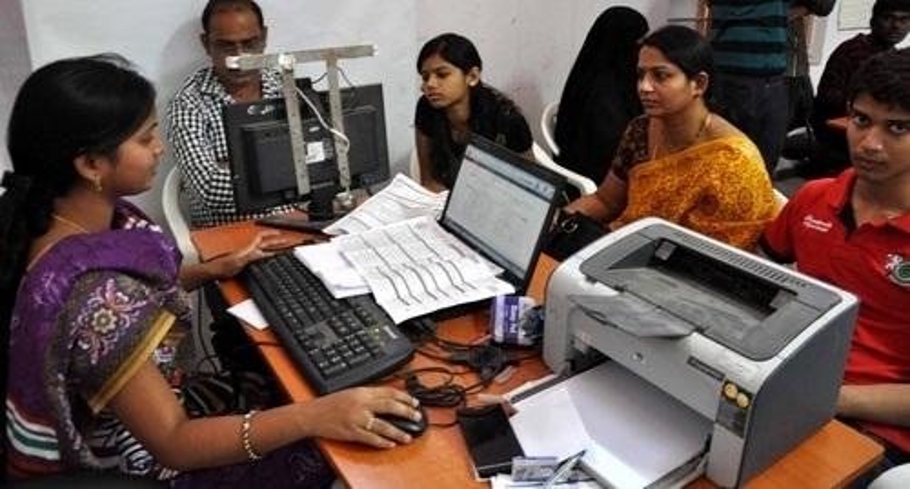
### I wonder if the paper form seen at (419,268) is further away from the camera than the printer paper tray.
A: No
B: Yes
B: Yes

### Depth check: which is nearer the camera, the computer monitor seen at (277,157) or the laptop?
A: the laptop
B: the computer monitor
A: the laptop

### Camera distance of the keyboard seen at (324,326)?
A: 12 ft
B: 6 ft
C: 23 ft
B: 6 ft

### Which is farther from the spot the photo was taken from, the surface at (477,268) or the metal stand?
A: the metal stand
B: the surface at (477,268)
A: the metal stand

